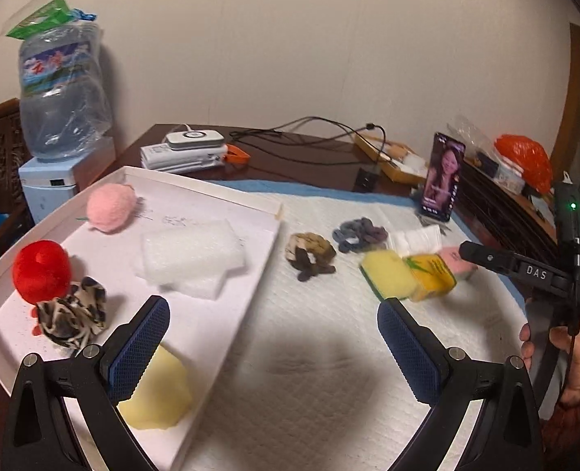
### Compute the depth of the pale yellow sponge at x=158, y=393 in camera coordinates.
4.5 inches or so.

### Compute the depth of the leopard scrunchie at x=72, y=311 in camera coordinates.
4.9 inches or so.

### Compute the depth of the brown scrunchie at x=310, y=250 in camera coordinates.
11.0 inches or so.

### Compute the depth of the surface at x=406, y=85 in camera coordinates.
26.3 inches or so.

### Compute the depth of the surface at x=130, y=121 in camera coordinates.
24.8 inches or so.

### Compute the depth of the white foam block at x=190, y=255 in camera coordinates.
7.8 inches or so.

